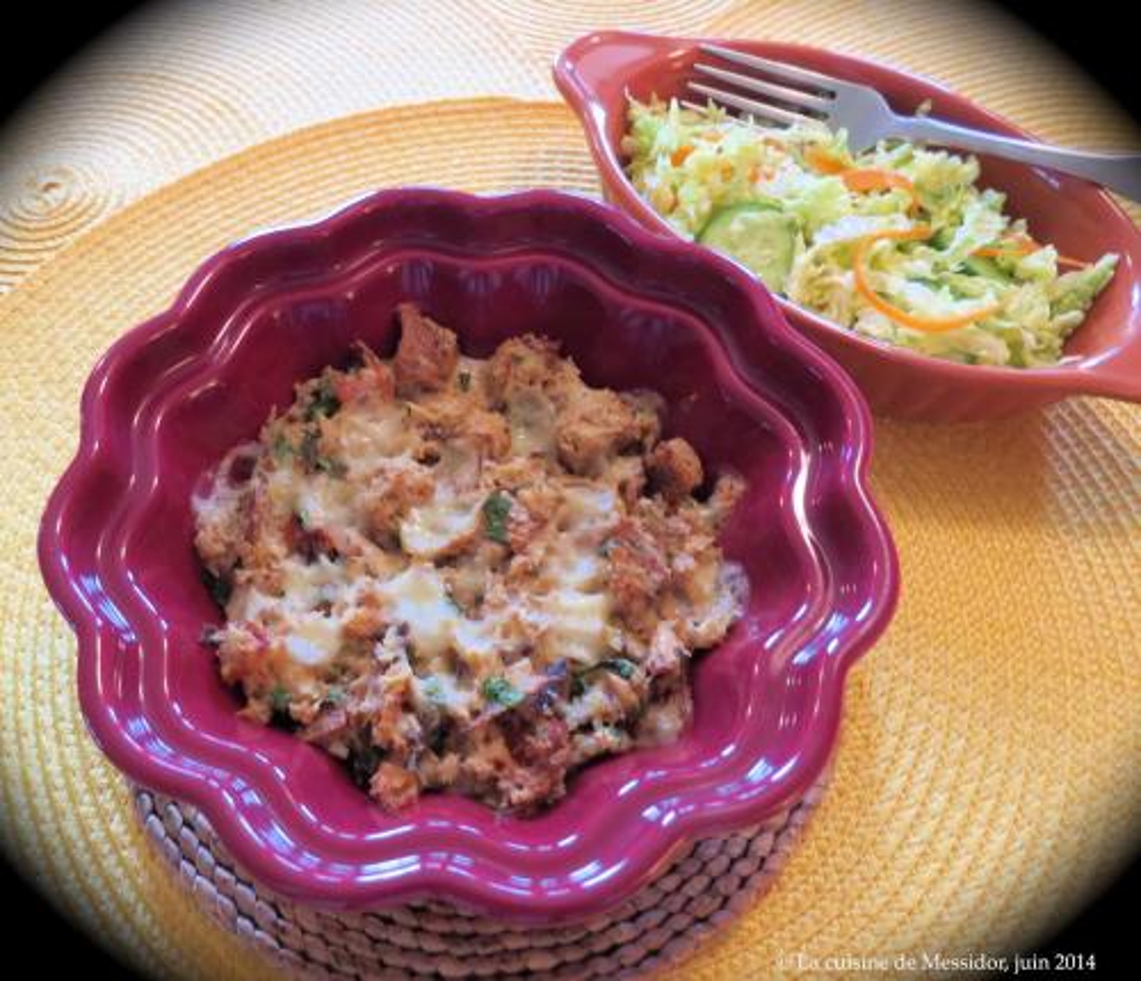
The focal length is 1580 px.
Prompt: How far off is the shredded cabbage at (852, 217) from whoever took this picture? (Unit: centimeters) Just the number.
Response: 48.3

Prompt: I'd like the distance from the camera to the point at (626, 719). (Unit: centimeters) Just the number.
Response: 36.4

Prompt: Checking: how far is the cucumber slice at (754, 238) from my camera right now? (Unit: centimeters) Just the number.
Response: 47.3

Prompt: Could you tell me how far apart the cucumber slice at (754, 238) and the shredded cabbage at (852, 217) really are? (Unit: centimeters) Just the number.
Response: 3.3

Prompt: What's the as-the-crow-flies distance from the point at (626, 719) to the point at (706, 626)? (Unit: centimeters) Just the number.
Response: 2.9

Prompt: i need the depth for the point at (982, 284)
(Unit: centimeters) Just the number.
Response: 47.6

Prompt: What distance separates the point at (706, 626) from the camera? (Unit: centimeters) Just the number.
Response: 37.2

